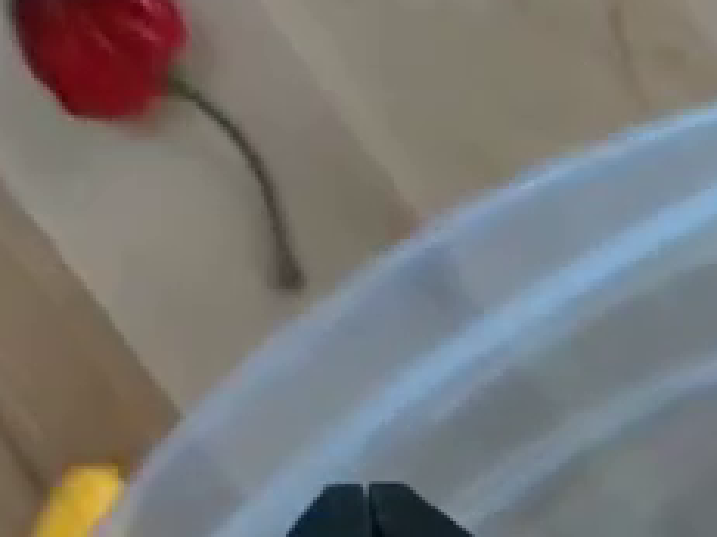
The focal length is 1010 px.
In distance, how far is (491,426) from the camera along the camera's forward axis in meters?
0.137

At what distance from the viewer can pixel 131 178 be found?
132 mm

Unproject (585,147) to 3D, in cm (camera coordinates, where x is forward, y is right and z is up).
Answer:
(13.2, 2.8, 1.5)

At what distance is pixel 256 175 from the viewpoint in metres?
0.132

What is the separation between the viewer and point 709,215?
0.434 ft

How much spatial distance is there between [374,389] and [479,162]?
1.29 inches

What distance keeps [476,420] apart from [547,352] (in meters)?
0.013

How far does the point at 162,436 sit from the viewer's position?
5.32 inches

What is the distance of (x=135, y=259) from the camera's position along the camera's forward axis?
13.3 centimetres

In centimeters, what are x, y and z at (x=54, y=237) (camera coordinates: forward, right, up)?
(13.2, -4.1, 0.4)

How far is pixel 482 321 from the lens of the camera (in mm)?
135

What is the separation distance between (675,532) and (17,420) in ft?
0.300

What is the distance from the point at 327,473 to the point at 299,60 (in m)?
0.055

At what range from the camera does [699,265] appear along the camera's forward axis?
0.135m

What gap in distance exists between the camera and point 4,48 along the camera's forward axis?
12.9 cm

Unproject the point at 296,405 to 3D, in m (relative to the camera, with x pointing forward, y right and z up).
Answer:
(0.136, -0.009, -0.019)

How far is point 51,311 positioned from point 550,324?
0.218ft

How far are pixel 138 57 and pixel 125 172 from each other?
0.015 metres
